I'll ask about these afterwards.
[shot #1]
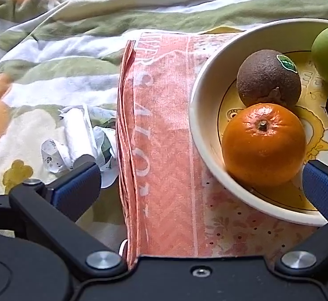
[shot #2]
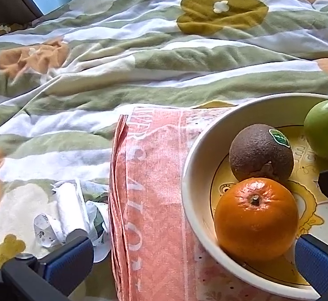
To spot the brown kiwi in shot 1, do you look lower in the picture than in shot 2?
no
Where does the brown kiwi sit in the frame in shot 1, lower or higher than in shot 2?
higher
